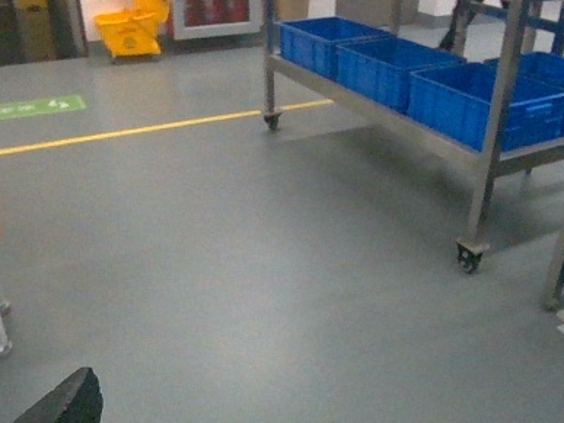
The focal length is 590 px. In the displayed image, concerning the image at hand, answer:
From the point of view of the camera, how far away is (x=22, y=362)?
5.042ft

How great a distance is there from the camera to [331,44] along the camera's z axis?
94.71 inches

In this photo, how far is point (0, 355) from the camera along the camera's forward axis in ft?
5.09

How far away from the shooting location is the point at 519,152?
180.0 cm

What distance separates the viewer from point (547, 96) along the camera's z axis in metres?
1.77

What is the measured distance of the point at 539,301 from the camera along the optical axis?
1.76 metres

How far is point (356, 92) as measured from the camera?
2.34 meters
